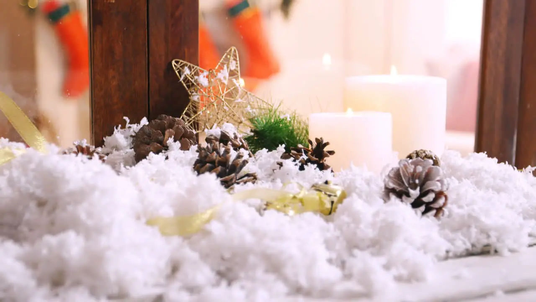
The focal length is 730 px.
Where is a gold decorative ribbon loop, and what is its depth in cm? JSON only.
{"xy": [273, 199], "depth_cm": 46.9}
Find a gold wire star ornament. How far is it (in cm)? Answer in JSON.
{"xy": [217, 95], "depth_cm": 67.4}
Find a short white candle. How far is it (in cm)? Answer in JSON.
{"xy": [404, 107], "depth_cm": 64.7}
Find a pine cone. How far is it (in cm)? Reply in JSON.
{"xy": [161, 136], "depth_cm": 57.0}
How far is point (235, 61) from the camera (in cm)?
68.4
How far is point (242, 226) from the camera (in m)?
0.437
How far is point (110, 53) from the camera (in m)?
0.642
